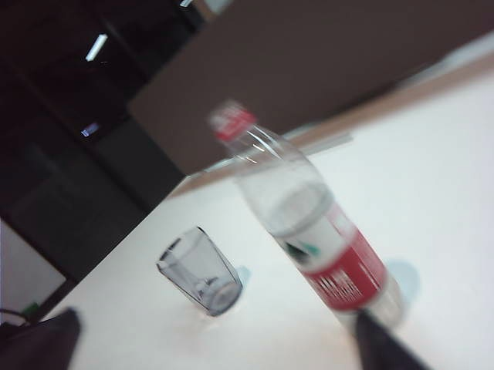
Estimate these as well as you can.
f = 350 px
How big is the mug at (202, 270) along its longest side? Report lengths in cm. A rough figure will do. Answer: Approximately 13 centimetres
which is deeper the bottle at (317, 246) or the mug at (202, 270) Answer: The mug
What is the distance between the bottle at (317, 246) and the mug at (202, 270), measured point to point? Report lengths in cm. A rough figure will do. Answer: Approximately 23 centimetres
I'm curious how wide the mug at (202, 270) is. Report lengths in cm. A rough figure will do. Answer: Approximately 7 centimetres
